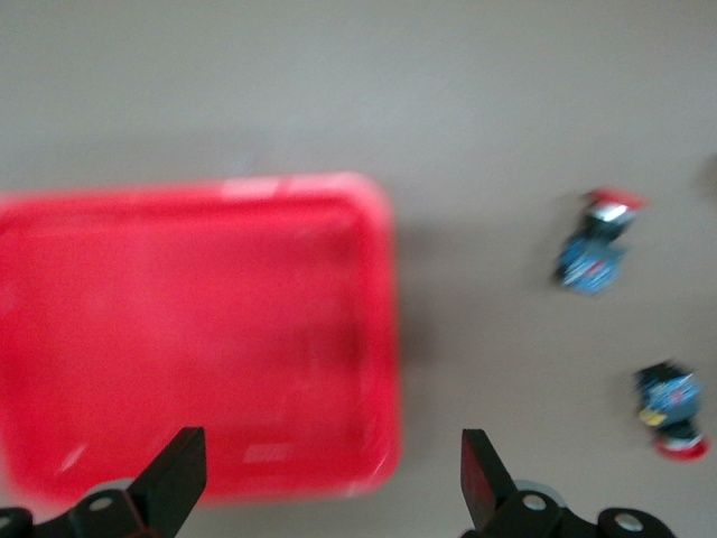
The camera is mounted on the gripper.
**how much further forward from the fingertips to the red tray located at (x=189, y=335)**
21.3 centimeters

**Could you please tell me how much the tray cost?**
Sorry, the photo can't show that.

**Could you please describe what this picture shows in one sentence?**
A blurry view from above shows a red tray on a plain grey surface, with two small bottle-like objects with red ends and blue labels to its right and black gripper fingers along the bottom edge.

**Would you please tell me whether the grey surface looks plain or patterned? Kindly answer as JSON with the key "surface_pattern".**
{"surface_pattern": "plain"}

**Which way is the red tray located at (x=189, y=335), left or right of the gripper jaws?**
left

